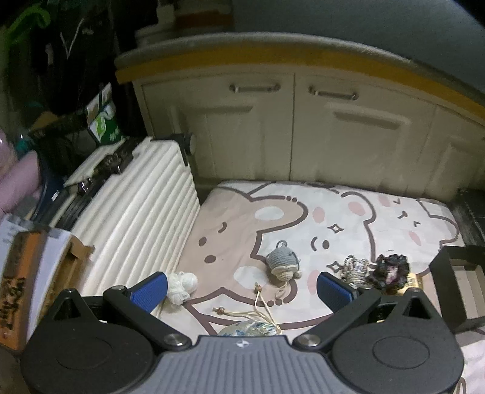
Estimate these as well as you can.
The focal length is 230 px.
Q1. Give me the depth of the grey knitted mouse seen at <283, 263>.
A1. 37.6 centimeters from the camera.

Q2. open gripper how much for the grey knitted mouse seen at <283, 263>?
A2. About 5.1 centimeters, judging by the image.

